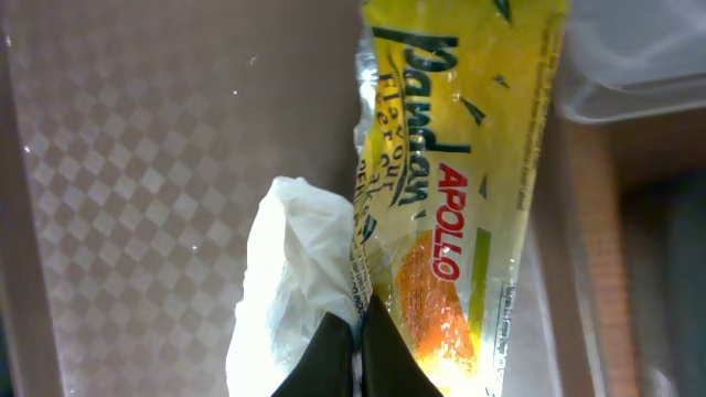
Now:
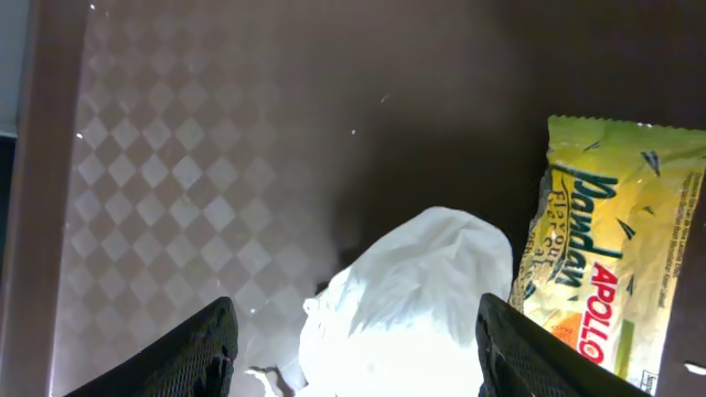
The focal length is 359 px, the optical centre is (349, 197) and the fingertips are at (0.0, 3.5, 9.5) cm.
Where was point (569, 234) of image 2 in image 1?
[408, 136]
